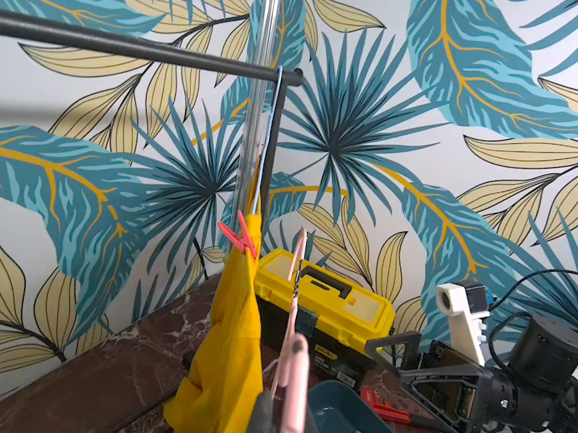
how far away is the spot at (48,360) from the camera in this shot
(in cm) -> 70.1
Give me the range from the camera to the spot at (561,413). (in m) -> 0.426
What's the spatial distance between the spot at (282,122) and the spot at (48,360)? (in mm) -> 755
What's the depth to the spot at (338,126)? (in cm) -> 87.9
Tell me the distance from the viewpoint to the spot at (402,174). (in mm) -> 824
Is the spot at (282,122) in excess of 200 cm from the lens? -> No.
